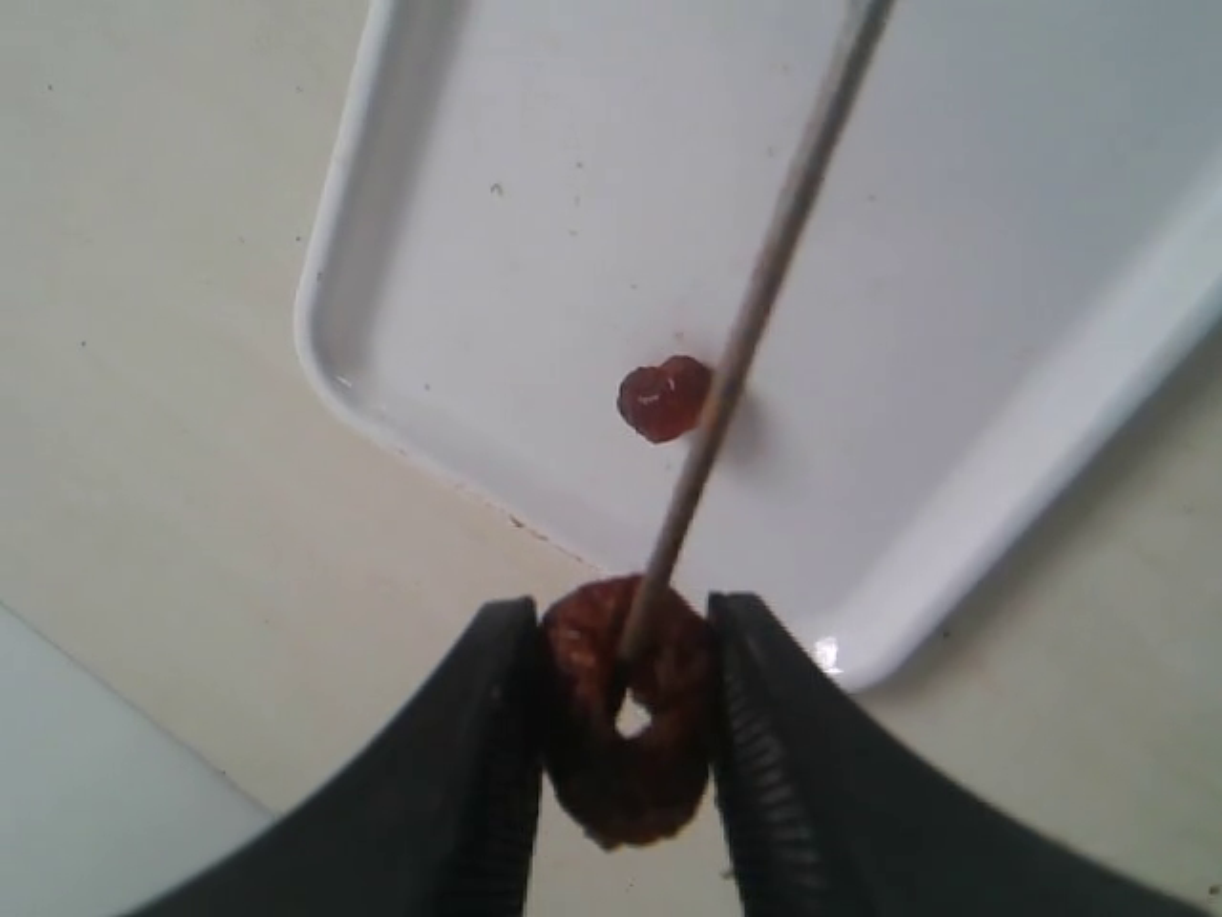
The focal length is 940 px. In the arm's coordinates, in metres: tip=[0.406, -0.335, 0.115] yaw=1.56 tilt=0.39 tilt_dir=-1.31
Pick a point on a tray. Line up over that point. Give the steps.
Tray: at (554, 180)
Going straight down, the gripper lands at: (621, 666)
Error right in the image ≈ -0.065 m
Error up in the image ≈ 0.030 m
Image right, in the arm's axes = (cos(yaw), sin(yaw)) = (cos(1.56), sin(1.56)) = (0.011, 1.000)
Image up, in the arm's axes = (-sin(yaw), cos(yaw)) = (-1.000, 0.011)
Move = error right × image right + error up × image up = -0.065 × (0.011, 1.000) + 0.030 × (-1.000, 0.011) = (-0.031, -0.065) m
New position = tip + move = (0.406, -0.335) + (-0.031, -0.065) = (0.375, -0.400) m
Distance to move = √((-0.031)² + (-0.065)²) = 0.072 m
Lined up before moving (within 0.02 m)? 0.072 ≥ 0.02, so no
